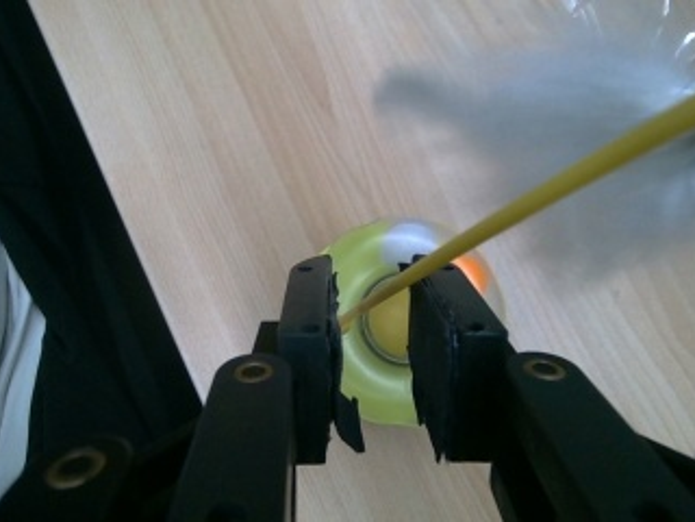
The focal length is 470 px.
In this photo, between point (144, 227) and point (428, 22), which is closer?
point (144, 227)

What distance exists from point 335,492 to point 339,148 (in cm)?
17.5

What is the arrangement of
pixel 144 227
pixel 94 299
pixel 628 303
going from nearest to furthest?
pixel 144 227 → pixel 628 303 → pixel 94 299

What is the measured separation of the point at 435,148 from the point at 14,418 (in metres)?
0.282

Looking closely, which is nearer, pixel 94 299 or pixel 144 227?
pixel 144 227

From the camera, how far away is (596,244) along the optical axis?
260 mm

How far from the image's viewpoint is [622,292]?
25.9 cm

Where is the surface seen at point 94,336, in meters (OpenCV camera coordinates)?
(-0.150, 0.044, 0.274)

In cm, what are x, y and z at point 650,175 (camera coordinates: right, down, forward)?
(17.0, -4.8, 26.8)

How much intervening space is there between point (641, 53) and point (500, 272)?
155 millimetres

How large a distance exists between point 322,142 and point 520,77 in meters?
0.118

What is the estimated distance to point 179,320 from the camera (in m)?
0.233

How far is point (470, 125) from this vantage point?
0.260 metres

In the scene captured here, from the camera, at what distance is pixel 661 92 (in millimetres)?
271

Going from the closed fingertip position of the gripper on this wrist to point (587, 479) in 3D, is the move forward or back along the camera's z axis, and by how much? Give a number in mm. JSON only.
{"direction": "back", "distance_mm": 61}

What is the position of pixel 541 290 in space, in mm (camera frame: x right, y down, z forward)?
(103, 16, 254)

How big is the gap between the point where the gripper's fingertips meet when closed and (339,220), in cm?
13.7

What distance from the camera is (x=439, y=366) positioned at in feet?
0.270

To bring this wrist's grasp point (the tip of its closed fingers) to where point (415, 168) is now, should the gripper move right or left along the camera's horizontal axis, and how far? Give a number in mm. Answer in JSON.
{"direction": "right", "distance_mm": 31}

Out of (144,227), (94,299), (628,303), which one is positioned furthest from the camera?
(94,299)

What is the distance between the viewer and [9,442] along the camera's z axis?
0.261m

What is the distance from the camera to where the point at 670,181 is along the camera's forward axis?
269 millimetres

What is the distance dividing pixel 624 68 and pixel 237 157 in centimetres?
22.4

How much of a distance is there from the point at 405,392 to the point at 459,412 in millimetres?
105

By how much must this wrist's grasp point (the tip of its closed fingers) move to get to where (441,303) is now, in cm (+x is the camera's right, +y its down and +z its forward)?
(1.2, 0.1, -2.4)

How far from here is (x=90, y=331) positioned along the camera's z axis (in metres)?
0.273

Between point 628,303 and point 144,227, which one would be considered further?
point 628,303
